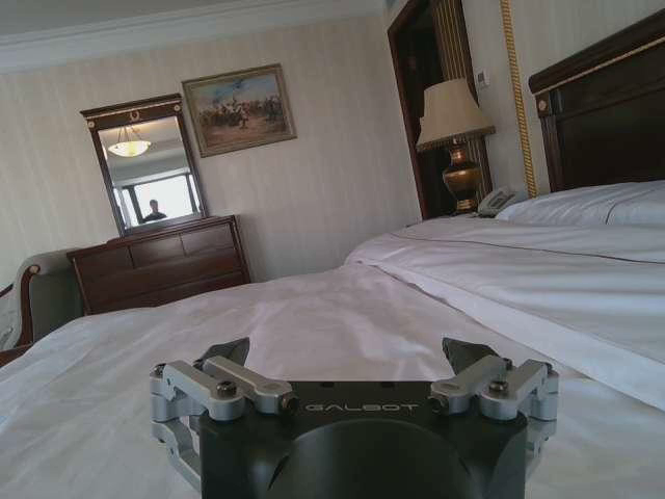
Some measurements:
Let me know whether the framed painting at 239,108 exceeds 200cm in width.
No
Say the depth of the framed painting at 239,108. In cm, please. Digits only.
323.4
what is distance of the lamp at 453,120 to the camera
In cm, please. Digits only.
210.2
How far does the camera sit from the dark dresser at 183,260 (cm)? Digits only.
283.6
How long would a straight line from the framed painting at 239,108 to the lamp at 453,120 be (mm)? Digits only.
1823
